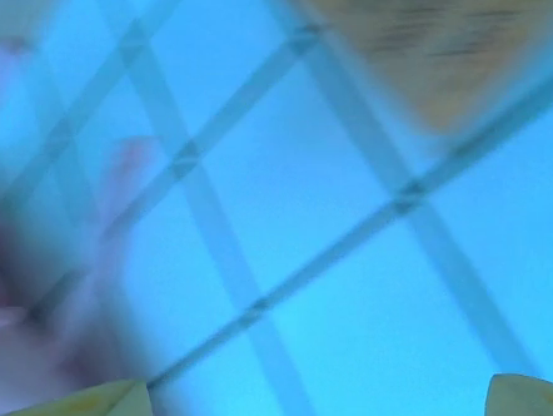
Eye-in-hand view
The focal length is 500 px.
The distance between the lens and pixel 195,100 is 30 centimetres.
Going straight from pixel 536,218 to pixel 98,202 covers 28 centimetres.
The camera is separated from pixel 218,152 by 28 centimetres.
The vector from pixel 449,297 to pixel 195,100 has a length of 18 centimetres.
The additional distance from the camera to pixel 98,202, beyond pixel 449,297, is 15 centimetres.
From the viewpoint of this photo, pixel 536,218 is 18 centimetres away.
